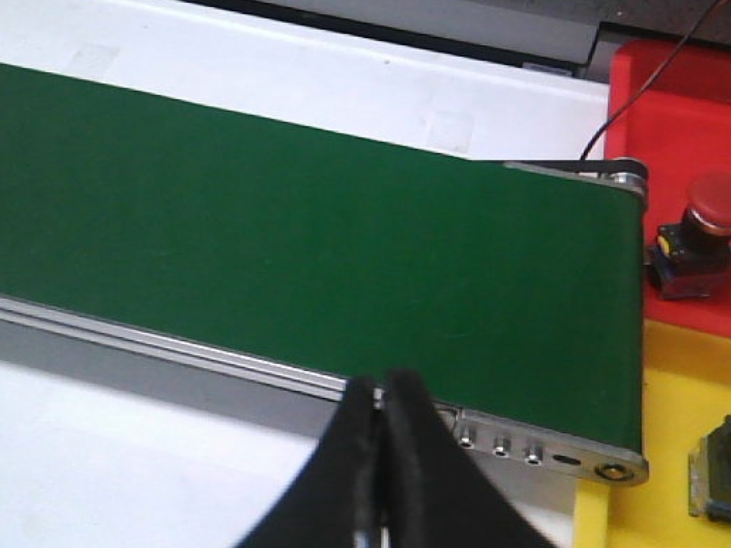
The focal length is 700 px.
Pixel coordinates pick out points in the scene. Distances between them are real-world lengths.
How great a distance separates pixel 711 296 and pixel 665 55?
191mm

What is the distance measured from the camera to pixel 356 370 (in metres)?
0.306

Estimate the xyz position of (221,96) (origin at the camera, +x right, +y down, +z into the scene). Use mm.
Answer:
(-106, -131, 512)

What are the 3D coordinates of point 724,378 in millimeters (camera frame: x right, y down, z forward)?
(193, 56, 378)

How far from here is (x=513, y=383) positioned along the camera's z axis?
30.5 cm

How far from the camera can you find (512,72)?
1.769 feet

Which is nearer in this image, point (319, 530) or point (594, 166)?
point (319, 530)

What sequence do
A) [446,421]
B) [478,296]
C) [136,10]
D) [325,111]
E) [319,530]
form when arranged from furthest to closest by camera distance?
[136,10] > [325,111] > [478,296] > [446,421] > [319,530]

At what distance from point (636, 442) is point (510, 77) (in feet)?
1.086

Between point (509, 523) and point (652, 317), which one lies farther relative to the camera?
point (652, 317)

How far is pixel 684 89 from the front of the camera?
51.6cm

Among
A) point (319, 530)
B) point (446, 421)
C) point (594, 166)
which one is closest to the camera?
point (319, 530)

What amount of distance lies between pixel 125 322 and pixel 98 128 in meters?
0.132

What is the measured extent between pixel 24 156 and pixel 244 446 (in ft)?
0.633

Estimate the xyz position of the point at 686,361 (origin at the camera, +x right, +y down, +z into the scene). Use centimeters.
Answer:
(17.3, 4.7, 38.0)

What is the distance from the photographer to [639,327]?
0.323m

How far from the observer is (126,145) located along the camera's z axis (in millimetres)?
382

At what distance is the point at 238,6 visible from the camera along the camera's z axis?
577mm

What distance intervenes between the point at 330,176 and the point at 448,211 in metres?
0.066

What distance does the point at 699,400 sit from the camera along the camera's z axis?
1.237ft

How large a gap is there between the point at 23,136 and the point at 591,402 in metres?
0.322

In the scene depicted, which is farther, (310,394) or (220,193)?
(220,193)

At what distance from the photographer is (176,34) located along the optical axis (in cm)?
55.3
